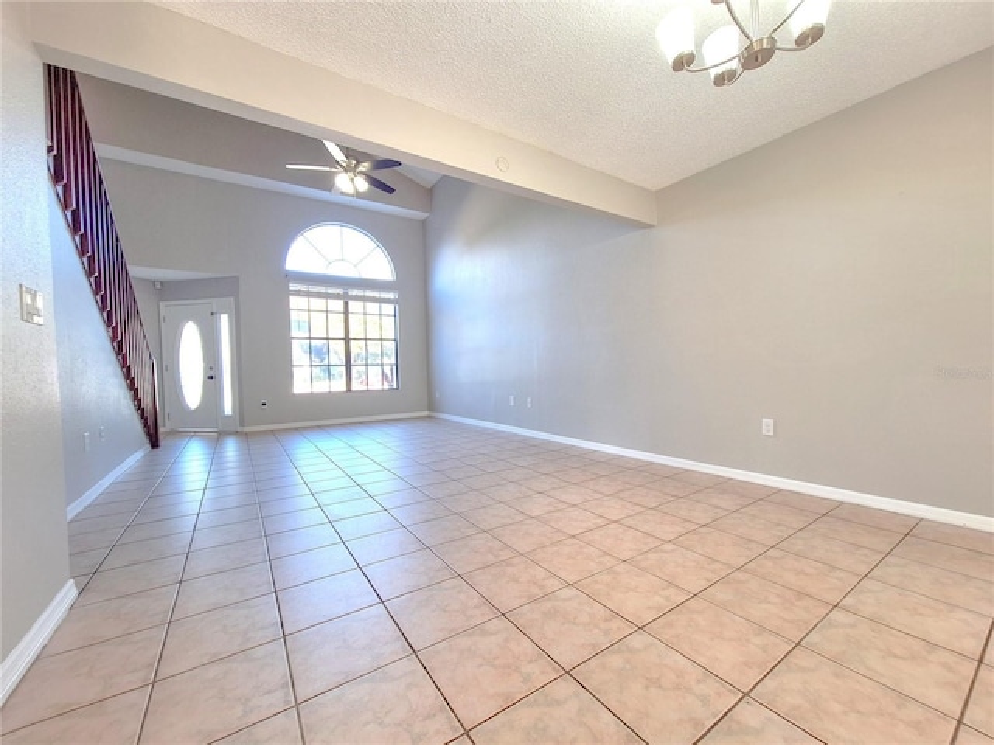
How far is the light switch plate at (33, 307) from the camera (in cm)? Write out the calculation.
Edge pixels: (31, 287), (32, 324)
Actual span: about 13.5 cm
Apparent span = sqrt((32 - 31)^2 + (324 - 287)^2) = 37 px
Focal length: about 400 px
Distance = focal length * actual span / apparent span = 400 * 13.5 / 37 = 145.9 cm
